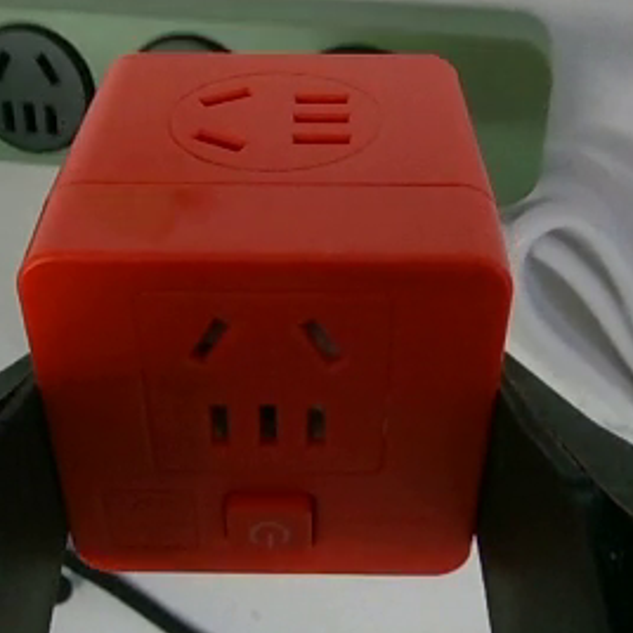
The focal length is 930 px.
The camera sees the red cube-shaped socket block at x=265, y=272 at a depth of 4 in.
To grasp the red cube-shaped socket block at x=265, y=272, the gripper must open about 2 in.
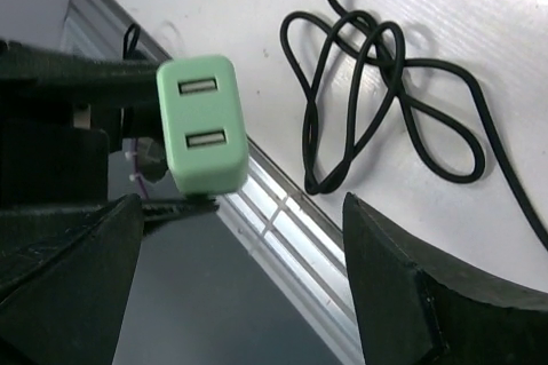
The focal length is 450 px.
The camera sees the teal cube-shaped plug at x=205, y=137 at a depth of 5 in.
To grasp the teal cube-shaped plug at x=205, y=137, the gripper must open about 1 in.
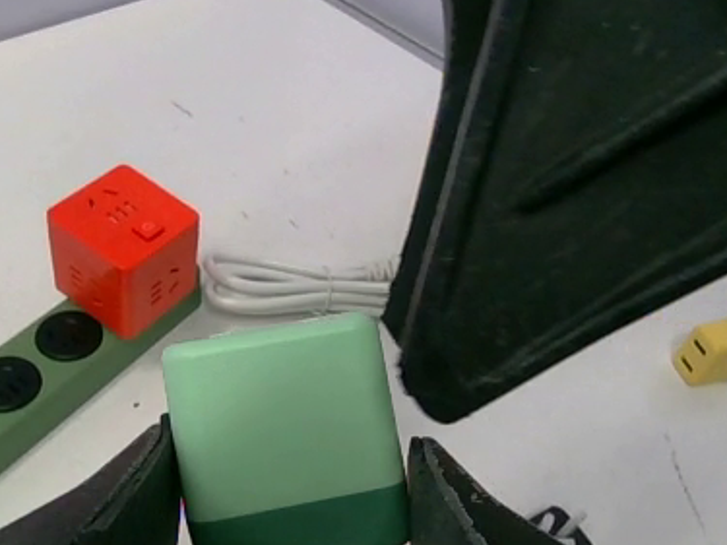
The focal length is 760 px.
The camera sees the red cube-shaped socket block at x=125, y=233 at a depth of 15 in.
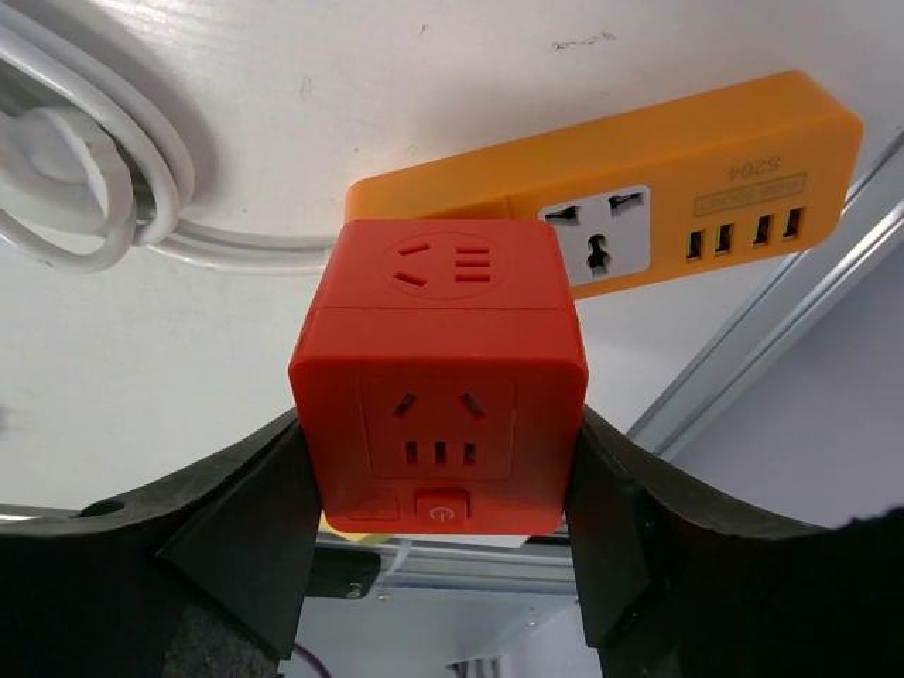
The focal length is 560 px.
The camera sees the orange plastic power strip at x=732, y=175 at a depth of 6 in.
